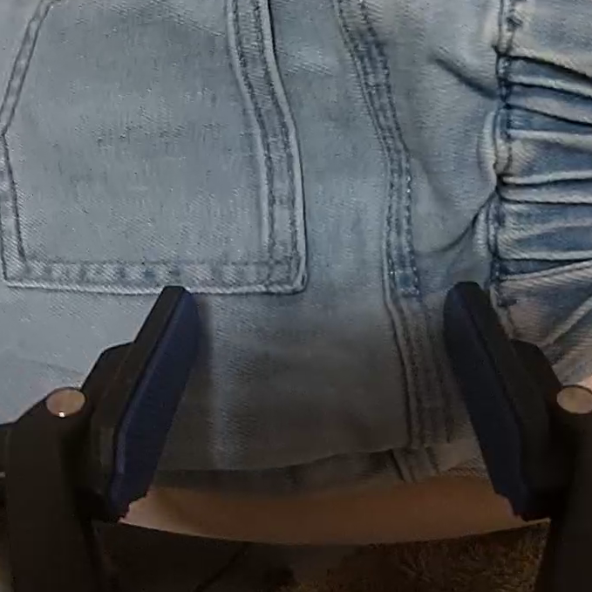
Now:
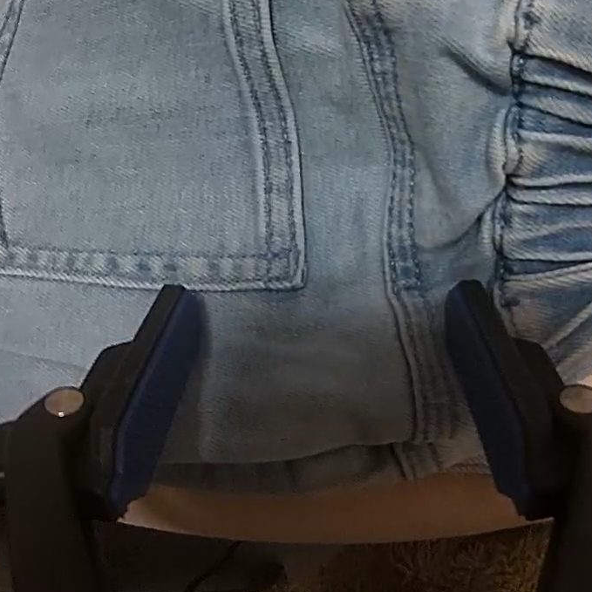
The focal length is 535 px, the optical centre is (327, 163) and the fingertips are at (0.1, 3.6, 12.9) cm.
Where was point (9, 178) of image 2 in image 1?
[26, 195]
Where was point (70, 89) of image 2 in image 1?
[82, 110]
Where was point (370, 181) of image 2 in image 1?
[368, 192]
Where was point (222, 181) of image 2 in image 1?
[228, 195]
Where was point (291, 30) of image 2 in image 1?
[291, 50]
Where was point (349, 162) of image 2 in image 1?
[348, 174]
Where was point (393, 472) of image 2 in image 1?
[392, 474]
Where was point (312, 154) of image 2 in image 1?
[313, 168]
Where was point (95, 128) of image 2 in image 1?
[106, 147]
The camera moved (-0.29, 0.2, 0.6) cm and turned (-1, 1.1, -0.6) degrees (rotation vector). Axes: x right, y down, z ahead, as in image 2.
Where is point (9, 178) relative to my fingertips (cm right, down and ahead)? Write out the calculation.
Match in image 1: (26, 195)
Lens distortion: too large to triangulate
Depth ≈ 13.0 cm
Right of the camera ≈ -8.9 cm
Down from the camera ≈ 0.4 cm
From the fingertips = (right, down, depth) - fingertips = (-8.9, 0.4, 13.0) - (0.1, 3.6, 12.9) = (-9.0, -3.2, 0.1) cm
Would the fingertips close on that exact spot? no
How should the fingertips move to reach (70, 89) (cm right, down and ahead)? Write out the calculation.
Match in image 1: (82, 110)
Lens distortion: too large to triangulate
Depth ≈ 12.9 cm
Right of the camera ≈ -6.8 cm
Down from the camera ≈ -2.0 cm
From the fingertips = (right, down, depth) - fingertips = (-6.8, -2.0, 12.9) - (0.1, 3.6, 12.9) = (-6.9, -5.6, 0.0) cm
Would the fingertips close on that exact spot? no
